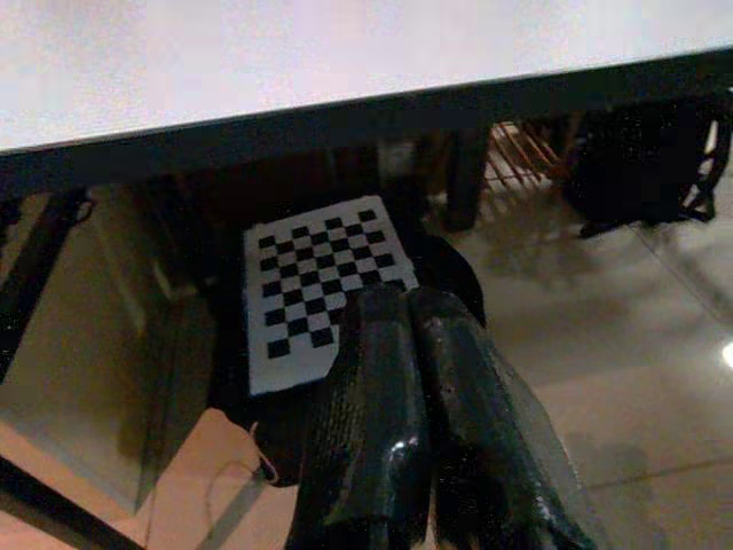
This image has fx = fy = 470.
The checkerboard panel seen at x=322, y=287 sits 76 centimeters from the camera.
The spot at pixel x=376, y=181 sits 117 centimeters from the camera.
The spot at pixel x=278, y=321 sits 72 centimeters from the camera.
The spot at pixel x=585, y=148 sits 111 centimeters from the camera.
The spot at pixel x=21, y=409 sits 54 centimeters from the camera.
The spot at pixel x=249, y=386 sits 65 centimeters from the camera.
